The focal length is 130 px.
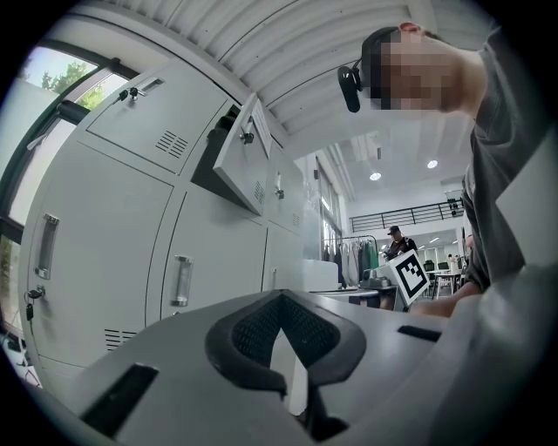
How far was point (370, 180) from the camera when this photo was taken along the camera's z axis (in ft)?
16.287

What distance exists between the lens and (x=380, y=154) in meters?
3.797

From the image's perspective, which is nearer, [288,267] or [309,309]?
[309,309]

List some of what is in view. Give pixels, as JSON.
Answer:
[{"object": "person", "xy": [397, 244]}]

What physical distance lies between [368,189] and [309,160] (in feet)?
15.716

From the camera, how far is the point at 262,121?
1.527 feet

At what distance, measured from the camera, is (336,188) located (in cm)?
545.5

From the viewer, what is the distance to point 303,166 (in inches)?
86.57

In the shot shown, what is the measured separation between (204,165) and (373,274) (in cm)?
46.3

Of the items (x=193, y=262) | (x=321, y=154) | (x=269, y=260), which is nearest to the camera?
(x=193, y=262)

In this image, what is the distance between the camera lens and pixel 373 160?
4123 millimetres

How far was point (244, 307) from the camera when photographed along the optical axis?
0.076 m

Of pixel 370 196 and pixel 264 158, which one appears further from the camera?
pixel 370 196

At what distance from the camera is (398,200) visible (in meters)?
4.703

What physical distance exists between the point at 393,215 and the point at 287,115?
6299 mm

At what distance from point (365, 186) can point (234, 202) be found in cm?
672.6

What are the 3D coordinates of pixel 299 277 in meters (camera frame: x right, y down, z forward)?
(0.105, 0.268, 0.618)

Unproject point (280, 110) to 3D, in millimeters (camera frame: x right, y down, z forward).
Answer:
(25, -1377, 1307)
